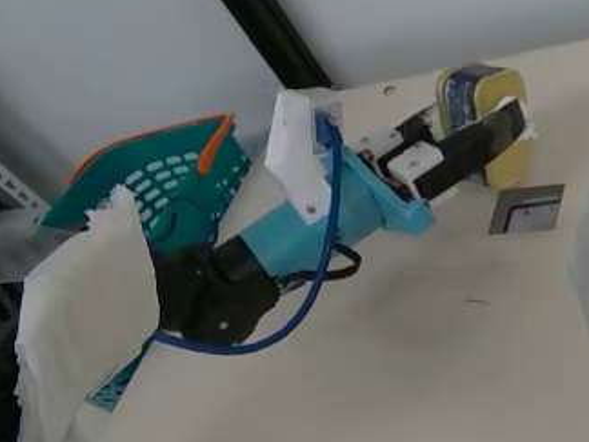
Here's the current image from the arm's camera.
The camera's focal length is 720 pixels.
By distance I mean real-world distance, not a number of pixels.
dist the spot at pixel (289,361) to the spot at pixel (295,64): 16.8 inches.
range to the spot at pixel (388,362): 22.8 inches.
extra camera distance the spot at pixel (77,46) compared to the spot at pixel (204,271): 26.9 inches.
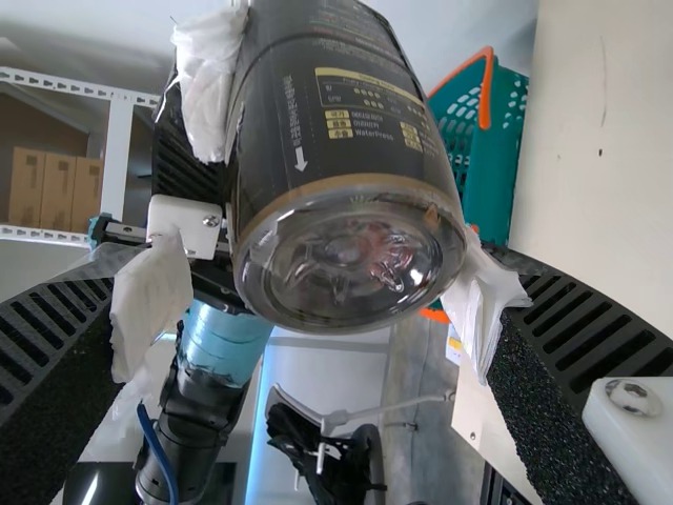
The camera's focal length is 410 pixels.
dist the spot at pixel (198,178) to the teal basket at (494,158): 17.0 inches.
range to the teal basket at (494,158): 20.8 inches.
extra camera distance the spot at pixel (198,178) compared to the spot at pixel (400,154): 4.3 inches.
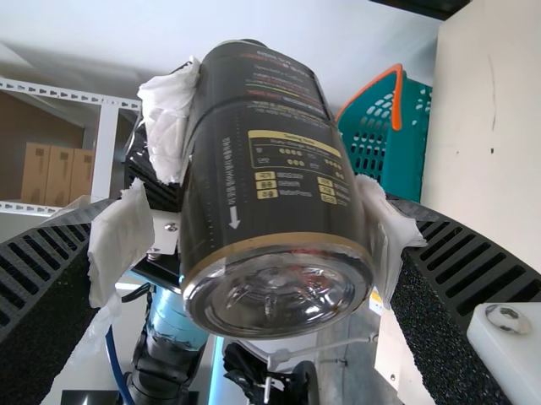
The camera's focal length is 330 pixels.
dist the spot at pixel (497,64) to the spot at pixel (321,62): 19.5 inches.
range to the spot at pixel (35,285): 2.9 inches.
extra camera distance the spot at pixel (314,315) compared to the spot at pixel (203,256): 1.1 inches.
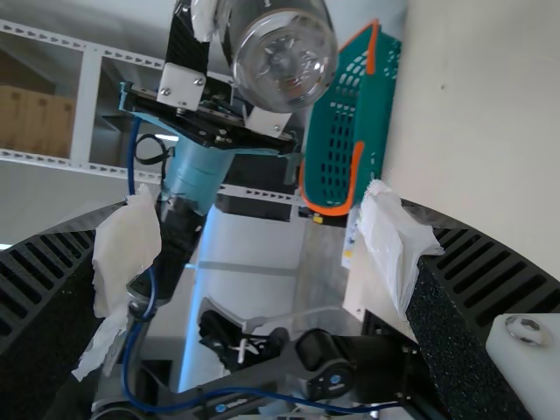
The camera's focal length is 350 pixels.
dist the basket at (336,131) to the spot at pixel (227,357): 58.1 inches.
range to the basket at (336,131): 34.2 inches.
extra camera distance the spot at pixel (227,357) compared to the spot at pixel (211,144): 61.2 inches.
